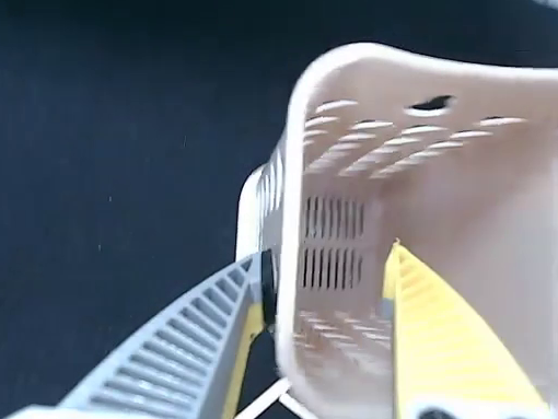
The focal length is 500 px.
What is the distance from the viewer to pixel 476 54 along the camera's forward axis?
0.964ft

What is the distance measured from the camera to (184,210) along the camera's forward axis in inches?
9.73

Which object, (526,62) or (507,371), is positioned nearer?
(507,371)

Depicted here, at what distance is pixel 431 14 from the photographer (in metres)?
0.292

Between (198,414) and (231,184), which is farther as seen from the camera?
(231,184)

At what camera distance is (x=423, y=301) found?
10.2 centimetres

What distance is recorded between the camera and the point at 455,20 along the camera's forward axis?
0.295 meters

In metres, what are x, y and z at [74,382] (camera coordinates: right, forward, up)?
(-0.091, 0.230, -0.077)

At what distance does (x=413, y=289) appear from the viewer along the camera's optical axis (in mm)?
106

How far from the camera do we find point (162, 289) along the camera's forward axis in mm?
241

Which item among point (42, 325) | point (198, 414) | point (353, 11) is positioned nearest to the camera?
point (198, 414)

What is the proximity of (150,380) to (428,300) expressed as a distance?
0.182 feet

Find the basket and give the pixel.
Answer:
(468, 117)

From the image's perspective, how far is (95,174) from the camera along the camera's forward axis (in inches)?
9.53

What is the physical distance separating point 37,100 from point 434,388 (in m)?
0.230

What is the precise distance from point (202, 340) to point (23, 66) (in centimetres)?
20.8

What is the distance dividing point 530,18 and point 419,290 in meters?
0.274

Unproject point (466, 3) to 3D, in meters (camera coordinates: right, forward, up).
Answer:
(0.115, 0.296, 0.126)
